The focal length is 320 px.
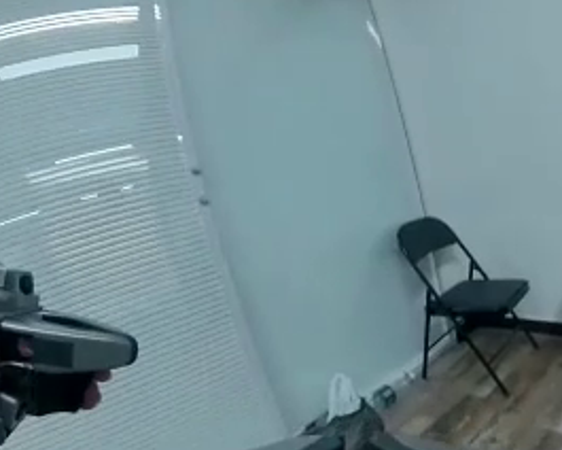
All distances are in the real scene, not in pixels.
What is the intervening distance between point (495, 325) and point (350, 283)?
1.10 m

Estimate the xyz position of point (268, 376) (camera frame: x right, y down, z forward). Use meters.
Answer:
(-0.069, 0.609, 1.218)

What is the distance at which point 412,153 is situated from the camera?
67.04 inches

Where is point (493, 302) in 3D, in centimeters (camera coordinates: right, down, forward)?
(88.2, 31.0, 111.9)

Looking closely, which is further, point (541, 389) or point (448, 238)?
point (448, 238)

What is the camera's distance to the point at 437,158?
169.0 cm

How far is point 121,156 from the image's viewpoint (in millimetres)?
1113

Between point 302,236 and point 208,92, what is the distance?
26.98 inches

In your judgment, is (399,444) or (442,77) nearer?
(399,444)

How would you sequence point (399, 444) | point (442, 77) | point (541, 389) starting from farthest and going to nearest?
1. point (442, 77)
2. point (541, 389)
3. point (399, 444)

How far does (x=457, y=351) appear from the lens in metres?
1.56

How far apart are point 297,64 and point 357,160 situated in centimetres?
51.9

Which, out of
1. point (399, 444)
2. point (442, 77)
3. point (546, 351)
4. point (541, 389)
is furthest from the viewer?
point (442, 77)

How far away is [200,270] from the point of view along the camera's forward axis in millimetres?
1169

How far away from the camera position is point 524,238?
135.9 centimetres

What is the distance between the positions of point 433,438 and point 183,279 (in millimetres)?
1136

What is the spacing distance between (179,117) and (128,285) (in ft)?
2.04

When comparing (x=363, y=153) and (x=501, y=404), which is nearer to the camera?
(x=501, y=404)

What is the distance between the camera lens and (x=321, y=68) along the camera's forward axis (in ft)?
4.85

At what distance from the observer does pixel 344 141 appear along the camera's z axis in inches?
58.52

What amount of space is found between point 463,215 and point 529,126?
2.001 ft

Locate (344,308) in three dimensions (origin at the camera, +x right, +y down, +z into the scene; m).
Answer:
(0.282, 0.379, 1.392)

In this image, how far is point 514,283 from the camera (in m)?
1.23
